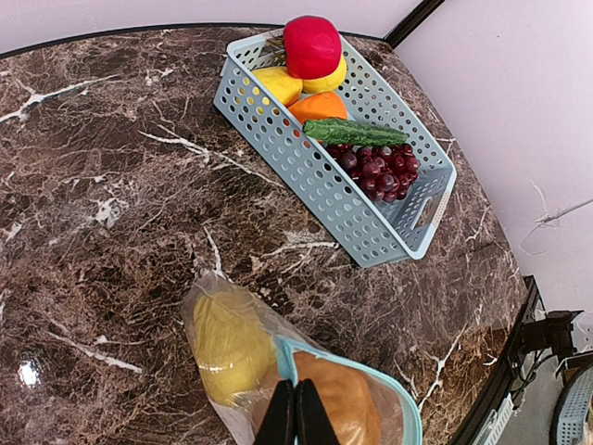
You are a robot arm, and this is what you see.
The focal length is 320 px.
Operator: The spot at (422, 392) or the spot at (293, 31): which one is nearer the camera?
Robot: the spot at (293, 31)
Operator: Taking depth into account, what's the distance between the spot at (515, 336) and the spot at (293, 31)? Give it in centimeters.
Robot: approximately 65.5 cm
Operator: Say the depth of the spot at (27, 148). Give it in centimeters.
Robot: approximately 23.0 cm
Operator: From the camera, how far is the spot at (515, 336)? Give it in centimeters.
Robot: approximately 49.6 cm
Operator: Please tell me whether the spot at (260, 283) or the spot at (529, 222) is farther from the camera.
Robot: the spot at (529, 222)
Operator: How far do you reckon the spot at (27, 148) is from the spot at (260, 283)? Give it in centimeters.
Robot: approximately 27.2 cm
